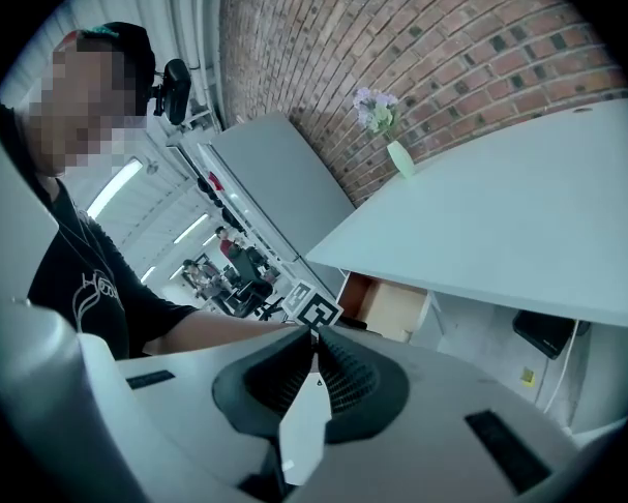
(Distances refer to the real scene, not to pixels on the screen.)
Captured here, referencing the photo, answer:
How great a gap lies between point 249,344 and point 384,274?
183mm

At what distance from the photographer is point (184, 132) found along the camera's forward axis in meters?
1.332

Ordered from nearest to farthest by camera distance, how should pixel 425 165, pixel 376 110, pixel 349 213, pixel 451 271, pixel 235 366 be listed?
pixel 235 366, pixel 451 271, pixel 376 110, pixel 425 165, pixel 349 213

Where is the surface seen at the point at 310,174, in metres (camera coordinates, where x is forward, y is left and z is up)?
(0.921, 0.020, 0.486)

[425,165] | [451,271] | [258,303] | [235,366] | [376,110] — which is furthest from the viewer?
[258,303]

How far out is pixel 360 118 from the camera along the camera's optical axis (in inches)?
17.46

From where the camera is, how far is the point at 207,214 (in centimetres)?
368.2

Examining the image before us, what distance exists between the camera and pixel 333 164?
98.4cm

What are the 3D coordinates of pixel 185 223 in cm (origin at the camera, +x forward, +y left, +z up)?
(334.4, 332.9, 72.0)

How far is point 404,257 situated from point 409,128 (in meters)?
0.654

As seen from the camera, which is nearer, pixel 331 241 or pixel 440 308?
pixel 440 308

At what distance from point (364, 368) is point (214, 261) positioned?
187.47 inches

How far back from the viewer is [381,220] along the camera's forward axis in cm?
35.0

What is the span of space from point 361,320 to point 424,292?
0.783ft

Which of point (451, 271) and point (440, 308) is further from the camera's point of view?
point (440, 308)

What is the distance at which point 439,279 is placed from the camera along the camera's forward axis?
0.130 m

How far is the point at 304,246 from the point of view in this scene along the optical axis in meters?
0.926

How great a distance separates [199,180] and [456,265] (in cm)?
191.5

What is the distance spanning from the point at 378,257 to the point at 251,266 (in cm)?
188.2

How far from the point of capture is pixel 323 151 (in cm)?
96.3

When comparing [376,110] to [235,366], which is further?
[376,110]

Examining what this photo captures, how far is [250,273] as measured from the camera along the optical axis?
6.317 feet

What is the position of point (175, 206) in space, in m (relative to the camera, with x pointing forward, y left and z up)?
(2.652, 3.009, 0.959)
